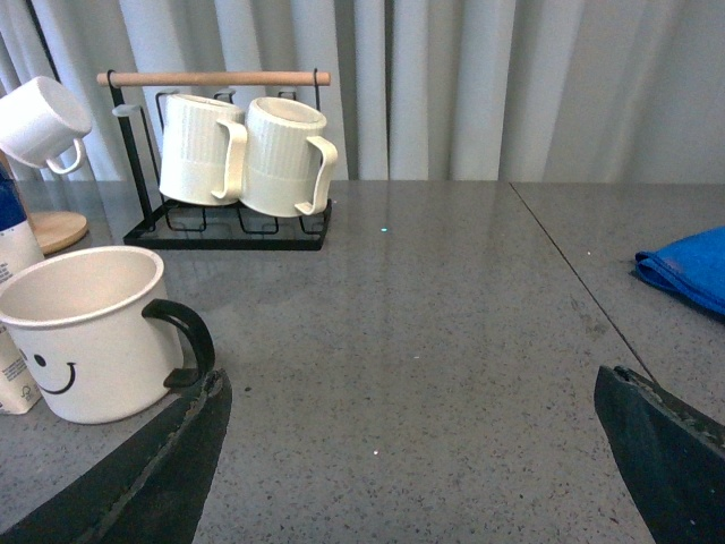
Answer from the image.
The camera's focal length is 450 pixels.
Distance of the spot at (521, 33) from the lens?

64.0 centimetres

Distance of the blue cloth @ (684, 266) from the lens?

41.7 centimetres

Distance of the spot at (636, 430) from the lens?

8.6 centimetres

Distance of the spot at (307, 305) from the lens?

41.7 centimetres

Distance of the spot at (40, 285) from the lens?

30.1 centimetres

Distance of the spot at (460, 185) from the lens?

70.1 centimetres

